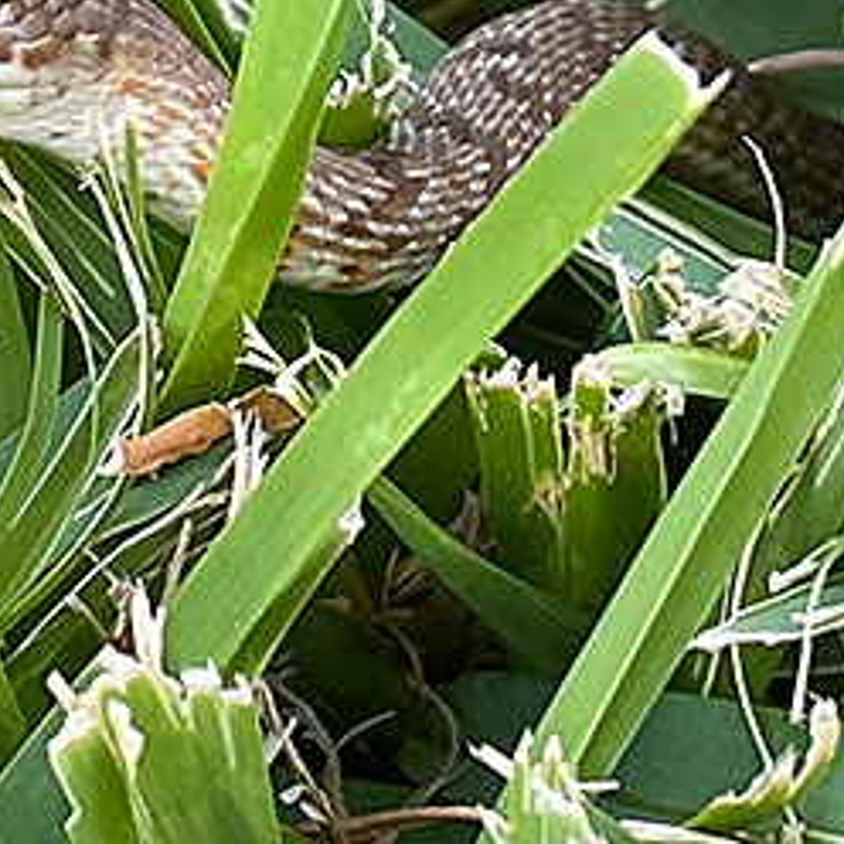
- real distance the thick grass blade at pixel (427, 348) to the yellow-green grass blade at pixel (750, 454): 0.020m
